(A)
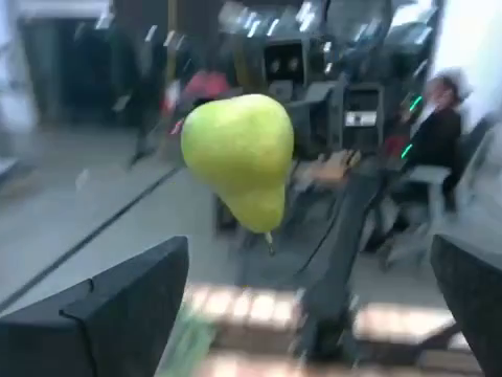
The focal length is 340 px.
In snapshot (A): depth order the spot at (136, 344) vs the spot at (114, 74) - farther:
spot at (114, 74)
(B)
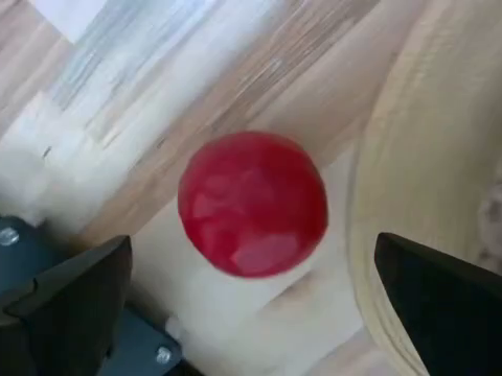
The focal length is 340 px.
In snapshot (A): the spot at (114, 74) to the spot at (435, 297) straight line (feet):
14.9
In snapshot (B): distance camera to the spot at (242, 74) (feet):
0.6
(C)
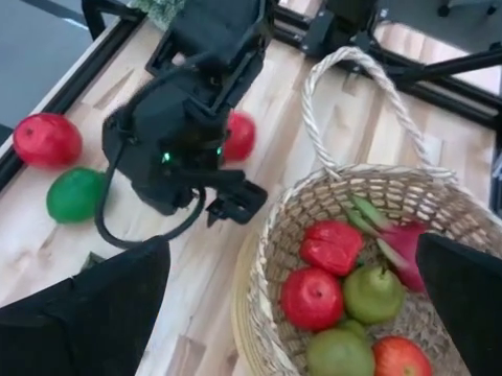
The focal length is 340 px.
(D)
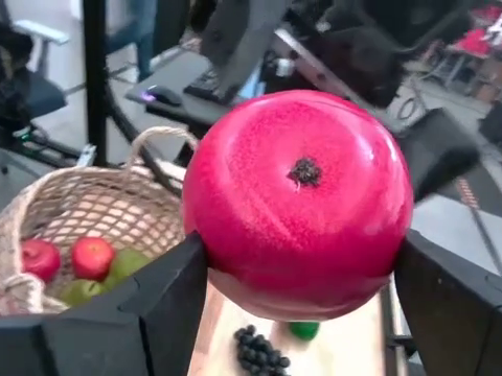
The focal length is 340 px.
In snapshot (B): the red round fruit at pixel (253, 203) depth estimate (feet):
0.4
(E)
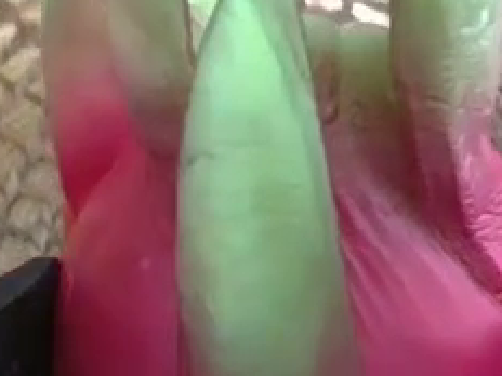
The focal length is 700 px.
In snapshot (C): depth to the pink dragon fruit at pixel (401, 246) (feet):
1.4
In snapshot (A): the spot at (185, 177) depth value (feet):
13.7
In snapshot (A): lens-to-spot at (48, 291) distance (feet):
7.3
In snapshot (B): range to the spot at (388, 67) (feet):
0.6
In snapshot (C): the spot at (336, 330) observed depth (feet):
1.3
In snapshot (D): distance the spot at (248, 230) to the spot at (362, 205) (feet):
0.1
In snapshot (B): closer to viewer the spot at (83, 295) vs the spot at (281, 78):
spot at (83, 295)
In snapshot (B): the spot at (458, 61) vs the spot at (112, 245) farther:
spot at (458, 61)
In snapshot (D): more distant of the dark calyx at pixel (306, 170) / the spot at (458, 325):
dark calyx at pixel (306, 170)
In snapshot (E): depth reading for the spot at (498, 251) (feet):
0.3
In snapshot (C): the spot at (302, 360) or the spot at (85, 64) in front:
spot at (302, 360)
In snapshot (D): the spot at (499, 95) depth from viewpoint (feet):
14.9
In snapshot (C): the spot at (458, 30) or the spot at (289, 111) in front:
spot at (289, 111)
